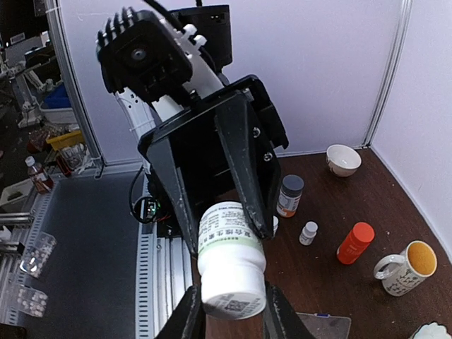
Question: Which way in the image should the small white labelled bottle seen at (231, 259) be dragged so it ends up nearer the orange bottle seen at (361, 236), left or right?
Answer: right

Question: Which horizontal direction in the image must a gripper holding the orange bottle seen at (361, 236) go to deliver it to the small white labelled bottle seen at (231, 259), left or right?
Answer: left

